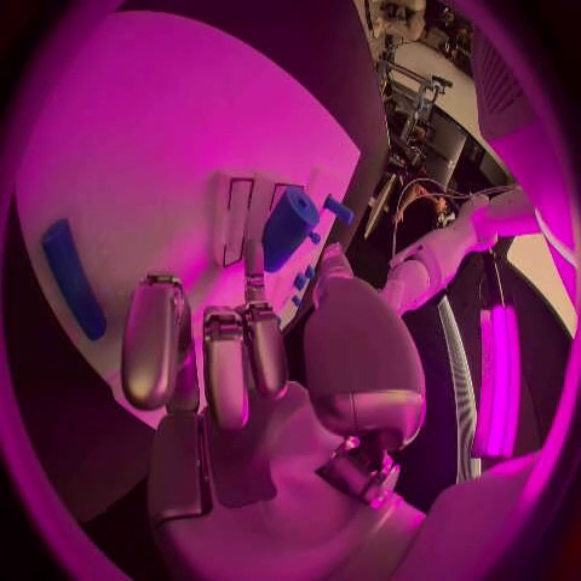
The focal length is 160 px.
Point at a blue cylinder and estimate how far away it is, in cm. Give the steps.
Position in the image: (289, 225)
Edges: (267, 221), (304, 240)
Size in pixels = sqrt((304 - 267)^2 + (240 - 221)^2) = 42 px
Real size ≈ 3.1 cm
Distance from the camera = focal length * real size / size in pixels = 160 * 3.1 / 42 = 11.8 cm
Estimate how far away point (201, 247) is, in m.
0.104
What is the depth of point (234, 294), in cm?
16.6
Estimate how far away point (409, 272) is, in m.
0.279
